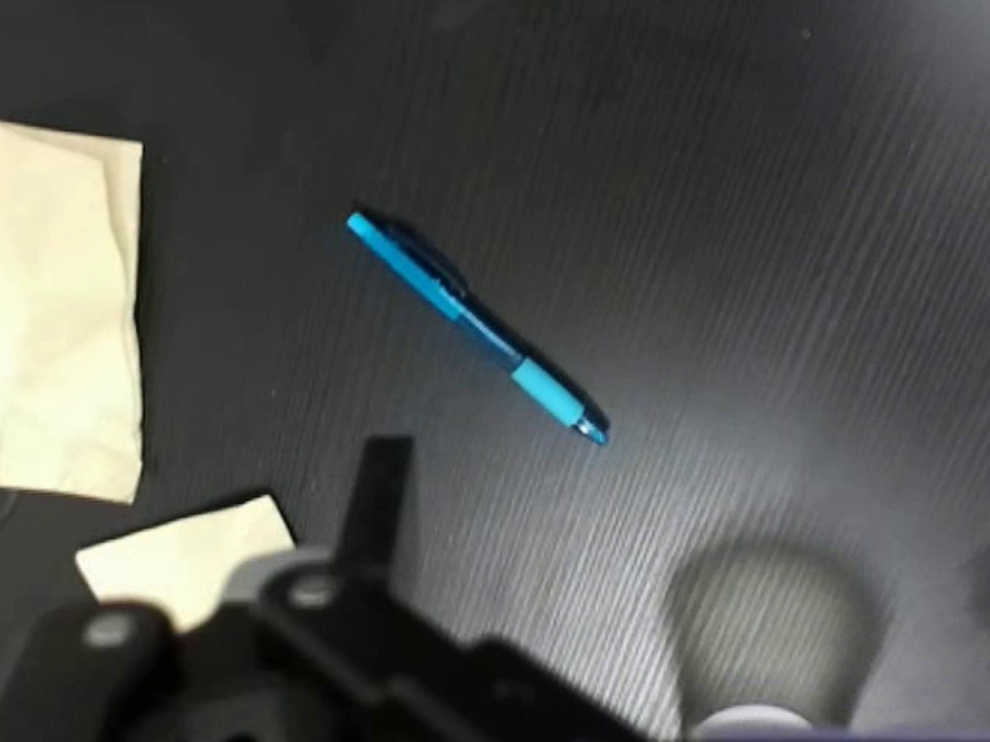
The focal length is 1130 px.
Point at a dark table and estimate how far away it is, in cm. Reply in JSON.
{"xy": [822, 101], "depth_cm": 40.8}
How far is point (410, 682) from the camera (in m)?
0.09
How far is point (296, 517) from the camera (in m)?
0.51
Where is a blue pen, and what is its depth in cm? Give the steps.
Pixel: (492, 337)
Opposite edges: (358, 210), (607, 438)
Size in pixels = sqrt((607 - 358)^2 + (438 - 210)^2) = 338 px
True size ≈ 13.6 cm
Depth = focal length * true size / size in pixels = 1130 * 13.6 / 338 = 45.5 cm
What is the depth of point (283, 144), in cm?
44.3
